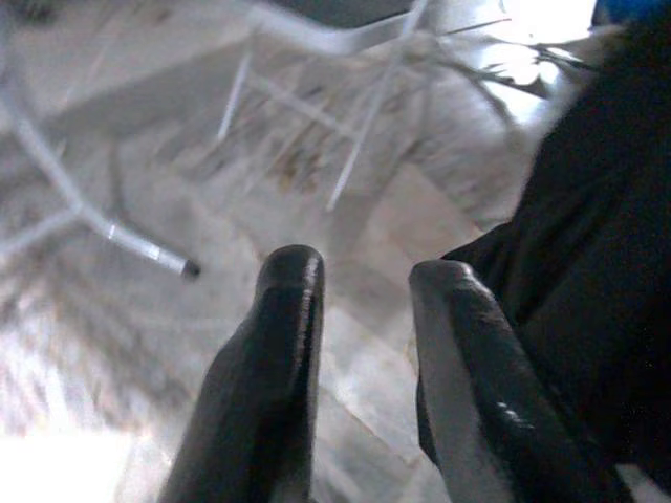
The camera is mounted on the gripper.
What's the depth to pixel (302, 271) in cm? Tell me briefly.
9 centimeters.
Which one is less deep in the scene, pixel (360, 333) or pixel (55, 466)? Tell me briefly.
Closer: pixel (55, 466)
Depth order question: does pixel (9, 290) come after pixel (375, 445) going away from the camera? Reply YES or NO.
YES.
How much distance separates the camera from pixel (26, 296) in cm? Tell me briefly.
Depth: 81 centimeters.
